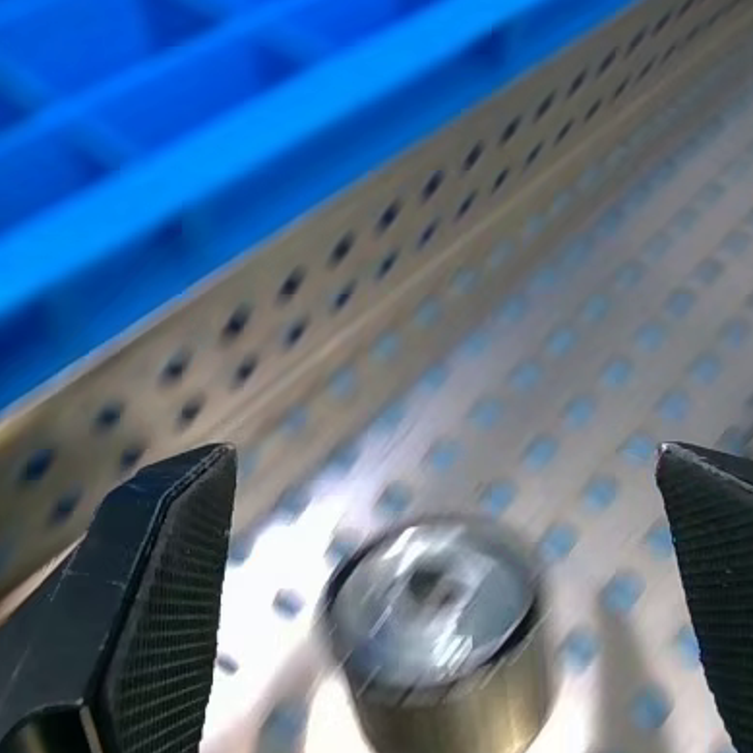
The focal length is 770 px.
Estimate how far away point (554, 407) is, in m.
0.176
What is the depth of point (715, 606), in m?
0.089
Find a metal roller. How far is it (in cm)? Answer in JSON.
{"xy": [434, 610], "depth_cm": 12.7}
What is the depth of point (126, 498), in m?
0.081
